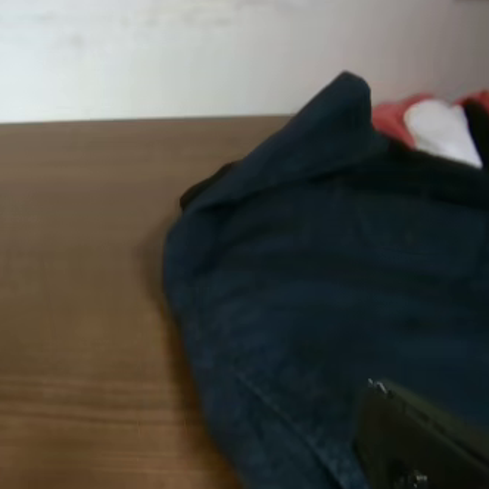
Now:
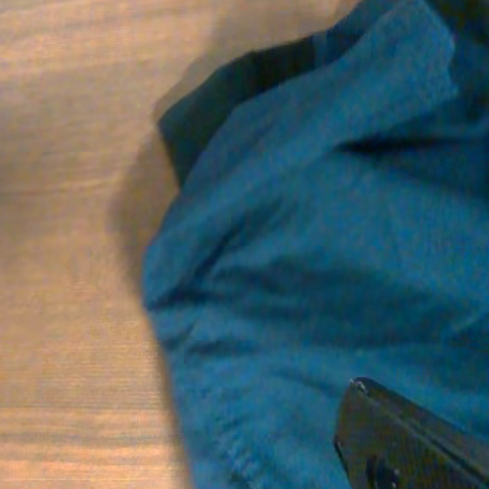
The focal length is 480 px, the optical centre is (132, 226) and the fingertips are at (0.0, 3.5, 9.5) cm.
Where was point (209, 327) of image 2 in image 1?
[220, 285]
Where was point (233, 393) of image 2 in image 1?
[240, 331]
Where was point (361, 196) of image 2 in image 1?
[335, 203]
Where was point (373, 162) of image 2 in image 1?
[339, 183]
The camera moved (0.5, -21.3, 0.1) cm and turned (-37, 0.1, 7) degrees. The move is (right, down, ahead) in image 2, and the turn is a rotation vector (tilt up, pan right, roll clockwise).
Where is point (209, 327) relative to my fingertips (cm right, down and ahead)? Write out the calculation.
Same point in image 1: (220, 285)
Lens distortion: small
With the camera's turn undone = (220, 285) rotated by (37, -0.1, -7) degrees = (219, -64)
Disparity in y = -64 - 327 = -391 px
Pixels from centre = -64 - 226 = -290 px
Depth = (focal length · move down - pixels from centre · move ahead) / disparity = (480 · (-21.3) - (-290) · 0.1) / (-391) = (-10224 - (-29)) / (-391) = -10195 / (-391) = 26.1 cm
Right of the camera = (x - centre x) · depth / focal length = (209 - 132) · 26.1 / 480 = 4.2 cm
Down from the camera = (y - centre y) · depth / focal length = (327 - 226) · 26.1 / 480 = 5.5 cm
Offset = (right, down, depth) - fingertips = (4.2, 5.5, 26.1) - (0.0, 3.5, 9.5) = (4.2, 2.0, 16.6) cm
Between the fingers? no
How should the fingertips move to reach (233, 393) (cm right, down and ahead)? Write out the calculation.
Same point in image 1: (240, 331)
Lens distortion: small
With the camera's turn undone = (240, 331) rotated by (37, -0.1, -7) degrees = (241, -10)
Disparity in y = -10 - 393 = -403 px
Pixels from centre = -10 - 226 = -236 px
Depth = (focal length · move down - pixels from centre · move ahead) / disparity = (480 · (-21.3) - (-236) · 0.1) / (-403) = (-10224 - (-23.6)) / (-403) = -10200.4 / (-403) = 25.3 cm
Right of the camera = (x - centre x) · depth / focal length = (233 - 132) · 25.3 / 480 = 5.3 cm
Down from the camera = (y - centre y) · depth / focal length = (393 - 226) · 25.3 / 480 = 8.8 cm
Offset = (right, down, depth) - fingertips = (5.3, 8.8, 25.3) - (0.0, 3.5, 9.5) = (5.3, 5.3, 15.8) cm
Between the fingers? no
